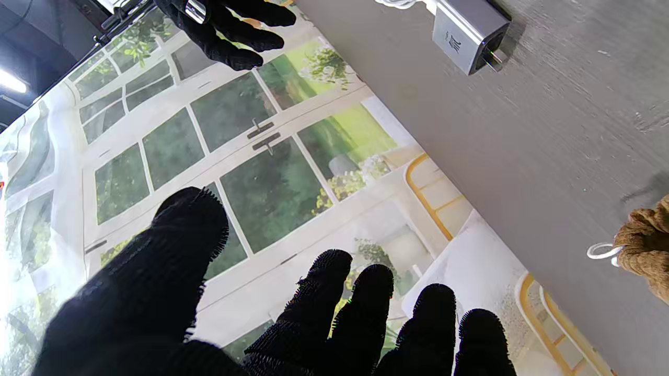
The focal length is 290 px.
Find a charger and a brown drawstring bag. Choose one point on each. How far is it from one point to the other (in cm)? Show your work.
Charger: at (470, 24), depth ≈ 22.1 cm
Brown drawstring bag: at (642, 235), depth ≈ 17.6 cm
Difference across the image ≈ 18.1 cm
Depth difference = 22.1 - 17.6 = 4.5 cm
Straight-line distance = sqrt(difference across the image^2 + depth difference^2) = sqrt(18.1^2 + 4.5^2) = 18.7 cm
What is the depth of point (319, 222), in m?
0.59
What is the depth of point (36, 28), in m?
2.74
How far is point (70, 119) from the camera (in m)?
0.94
